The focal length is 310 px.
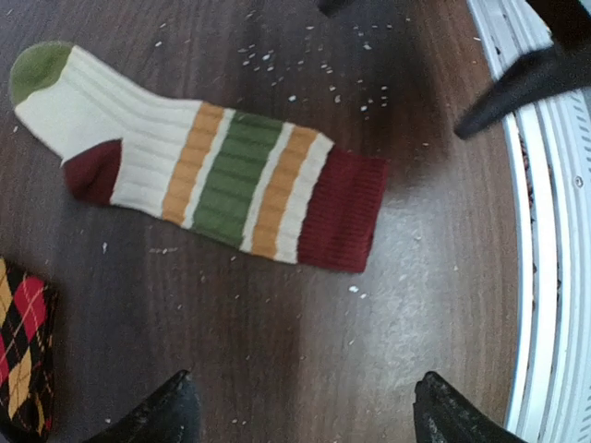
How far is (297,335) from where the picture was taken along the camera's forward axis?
175 millimetres

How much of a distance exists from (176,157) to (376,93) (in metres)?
0.140

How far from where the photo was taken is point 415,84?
202 mm

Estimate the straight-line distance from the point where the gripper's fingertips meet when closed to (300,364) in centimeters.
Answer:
8.3

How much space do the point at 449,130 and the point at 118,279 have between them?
0.246 meters

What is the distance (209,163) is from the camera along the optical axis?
181 millimetres

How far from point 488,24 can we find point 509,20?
3.9 centimetres

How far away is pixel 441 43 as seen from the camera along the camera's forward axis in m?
0.211

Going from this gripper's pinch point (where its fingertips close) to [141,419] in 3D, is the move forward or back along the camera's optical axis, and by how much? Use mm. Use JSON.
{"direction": "back", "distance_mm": 32}

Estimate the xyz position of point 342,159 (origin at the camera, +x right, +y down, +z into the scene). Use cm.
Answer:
(2.3, -4.4, 18.5)

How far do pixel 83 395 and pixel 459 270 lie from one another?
0.894ft

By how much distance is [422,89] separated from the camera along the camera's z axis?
202mm

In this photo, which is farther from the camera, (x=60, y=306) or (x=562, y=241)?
(x=562, y=241)

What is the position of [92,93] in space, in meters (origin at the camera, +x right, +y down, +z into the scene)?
(-0.162, -0.106, 0.186)

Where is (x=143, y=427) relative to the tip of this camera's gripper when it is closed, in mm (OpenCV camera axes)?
(-40, -5, -35)

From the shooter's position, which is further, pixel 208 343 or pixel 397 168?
pixel 397 168

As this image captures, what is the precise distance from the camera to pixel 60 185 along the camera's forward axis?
179 mm

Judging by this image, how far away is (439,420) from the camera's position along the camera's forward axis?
0.073 m

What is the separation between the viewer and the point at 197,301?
17.4 cm

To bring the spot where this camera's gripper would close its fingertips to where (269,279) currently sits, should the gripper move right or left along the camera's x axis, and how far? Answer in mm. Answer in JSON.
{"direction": "left", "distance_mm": 21}

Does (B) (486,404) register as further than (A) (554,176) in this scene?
No

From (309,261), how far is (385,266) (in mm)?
47

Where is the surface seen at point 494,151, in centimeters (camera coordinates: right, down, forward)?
(14.4, -6.0, 19.9)

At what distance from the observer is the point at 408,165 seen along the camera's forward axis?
0.193 m

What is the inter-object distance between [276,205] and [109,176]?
11.2 cm
